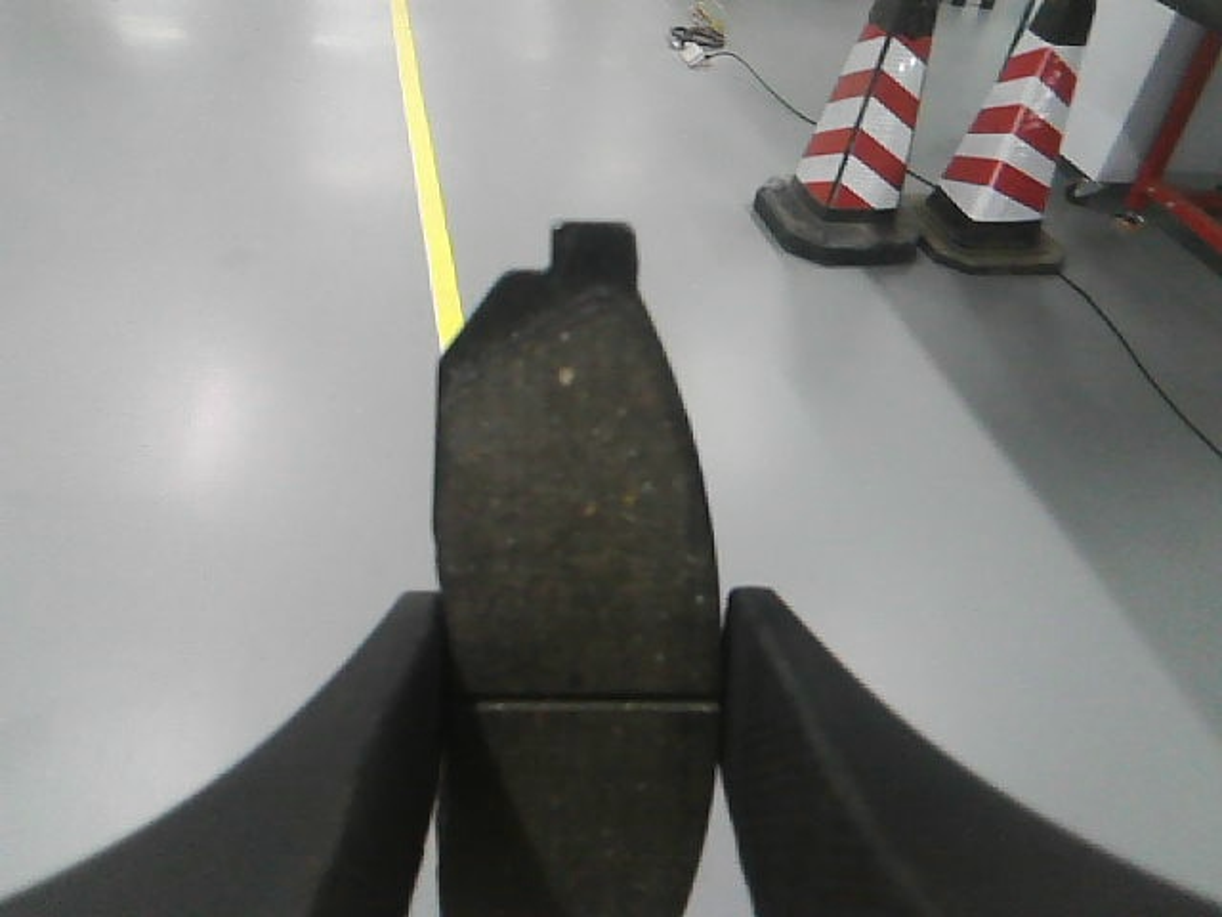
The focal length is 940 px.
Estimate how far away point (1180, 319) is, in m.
2.284
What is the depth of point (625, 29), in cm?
345.9
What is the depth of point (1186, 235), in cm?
263.9
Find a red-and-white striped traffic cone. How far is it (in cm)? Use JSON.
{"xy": [982, 218], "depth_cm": 235.8}
